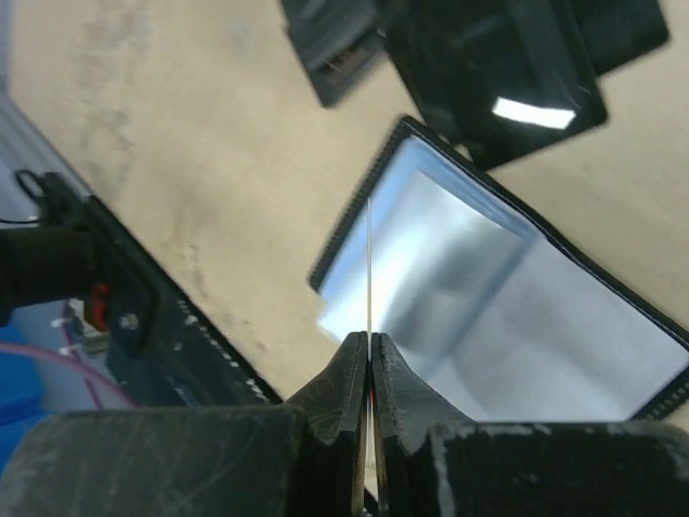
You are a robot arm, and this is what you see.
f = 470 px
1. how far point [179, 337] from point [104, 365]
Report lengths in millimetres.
132mm
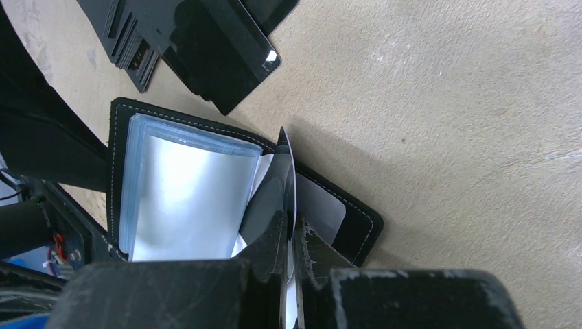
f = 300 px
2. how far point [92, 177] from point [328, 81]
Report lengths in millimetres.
148mm
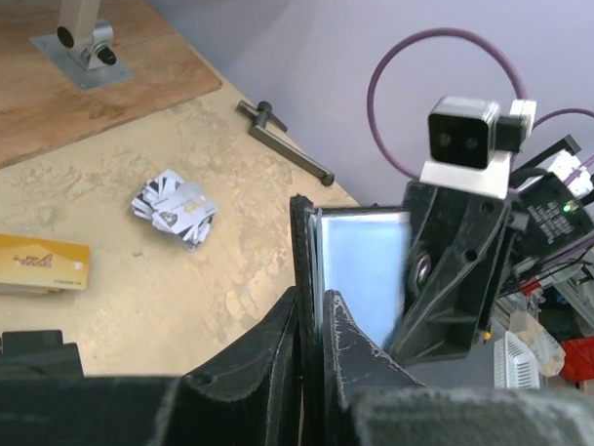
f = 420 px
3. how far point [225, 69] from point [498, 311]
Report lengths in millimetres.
827mm
